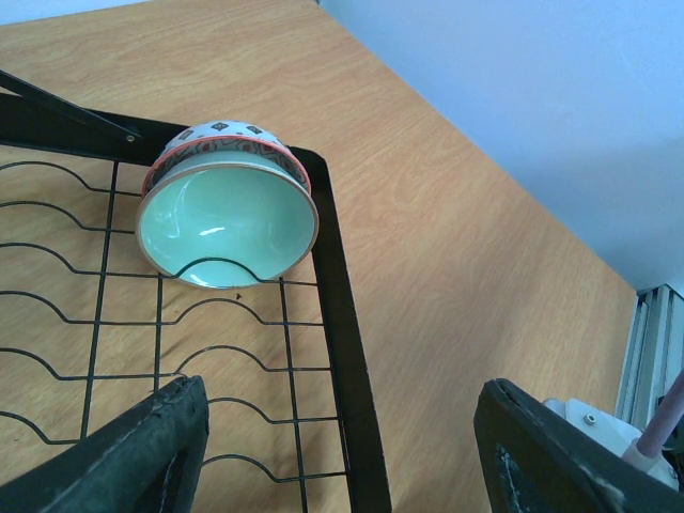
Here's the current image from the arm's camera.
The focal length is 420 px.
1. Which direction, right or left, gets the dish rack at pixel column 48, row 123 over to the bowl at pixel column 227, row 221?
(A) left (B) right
(B) right
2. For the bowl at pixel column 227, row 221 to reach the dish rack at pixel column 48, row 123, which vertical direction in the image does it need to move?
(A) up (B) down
(A) up
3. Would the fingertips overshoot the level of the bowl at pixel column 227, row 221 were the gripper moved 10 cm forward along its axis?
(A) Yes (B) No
(B) No
